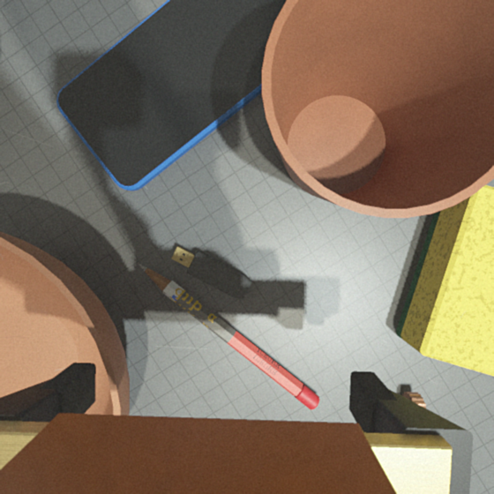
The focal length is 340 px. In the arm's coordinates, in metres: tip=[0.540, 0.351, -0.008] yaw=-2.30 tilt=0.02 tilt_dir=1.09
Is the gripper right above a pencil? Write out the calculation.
Pencil: pixel (235, 340)
Spot straight below the gripper: (232, 337)
Error right in the image ≈ 0.001 m
Error up in the image ≈ -0.001 m
Image right, in the arm's axes = (cos(yaw), sin(yaw)) = (cos(-2.30), sin(-2.30)) = (-0.666, -0.746)
Image up, in the arm's axes = (-sin(yaw), cos(yaw)) = (0.746, -0.666)
Move = error right × image right + error up × image up = 0.001 × (-0.666, -0.746) + (-0.001) × (0.746, -0.666) = (-0.001, 0.000) m
Goal = tip + move = (0.540, 0.351) + (-0.001, 0.000) = (0.539, 0.351) m
Distance to move = √((-0.001)² + 0.000²) = 0.001 m
Lined up (within 0.02 m)? 0.001 < 0.02, so yes
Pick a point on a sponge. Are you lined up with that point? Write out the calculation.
Sponge: pixel (455, 288)
Spot straight below the gripper: (232, 337)
Error right in the image ≈ 0.115 m
Error up in the image ≈ 0.038 m
Image right, in the arm's axes = (cos(yaw), sin(yaw)) = (cos(-2.30), sin(-2.30)) = (-0.666, -0.746)
Image up, in the arm's axes = (-sin(yaw), cos(yaw)) = (0.746, -0.666)
Move = error right × image right + error up × image up = 0.115 × (-0.666, -0.746) + 0.038 × (0.746, -0.666) = (-0.048, -0.111) m
Goal = tip + move = (0.540, 0.351) + (-0.048, -0.111) = (0.492, 0.240) m
Distance to move = √((-0.048)² + (-0.111)²) = 0.121 m
Lined up (within 0.02 m)? 0.121 ≥ 0.02, so no
